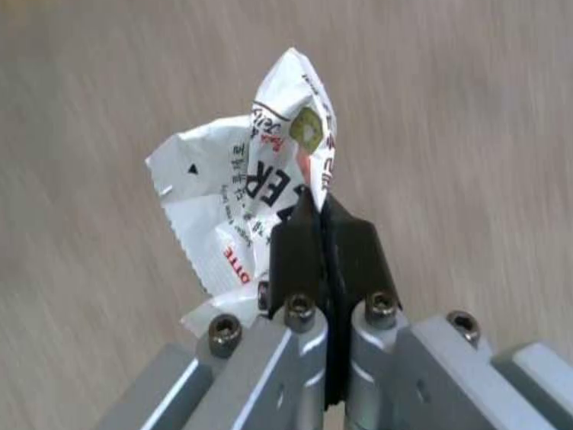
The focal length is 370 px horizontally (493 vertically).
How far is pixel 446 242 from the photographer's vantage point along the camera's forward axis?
284mm

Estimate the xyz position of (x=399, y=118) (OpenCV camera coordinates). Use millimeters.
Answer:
(102, -66, 333)

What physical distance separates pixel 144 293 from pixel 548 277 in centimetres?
30.6

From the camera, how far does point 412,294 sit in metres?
0.272

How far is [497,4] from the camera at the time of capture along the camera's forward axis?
1.220ft

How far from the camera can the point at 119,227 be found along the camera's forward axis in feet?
1.064

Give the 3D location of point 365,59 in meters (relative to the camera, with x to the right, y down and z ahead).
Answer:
(0.078, -0.116, 0.365)

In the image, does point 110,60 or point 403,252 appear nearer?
point 403,252

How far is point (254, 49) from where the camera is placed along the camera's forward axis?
38.9cm

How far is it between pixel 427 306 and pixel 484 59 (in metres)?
0.198

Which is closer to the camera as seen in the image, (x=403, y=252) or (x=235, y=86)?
(x=403, y=252)

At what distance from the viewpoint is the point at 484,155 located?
30.9 centimetres

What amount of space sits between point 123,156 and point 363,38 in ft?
0.839

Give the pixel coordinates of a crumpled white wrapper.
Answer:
[236,192]

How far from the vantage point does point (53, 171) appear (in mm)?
356

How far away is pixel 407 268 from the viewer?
0.280 m

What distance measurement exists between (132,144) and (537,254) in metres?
0.356
